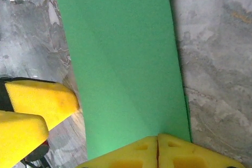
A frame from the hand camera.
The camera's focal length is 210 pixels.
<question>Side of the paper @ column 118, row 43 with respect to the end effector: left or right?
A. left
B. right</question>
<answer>A. left</answer>
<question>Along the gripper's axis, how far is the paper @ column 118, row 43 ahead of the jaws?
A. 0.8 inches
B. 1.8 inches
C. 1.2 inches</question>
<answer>A. 0.8 inches</answer>
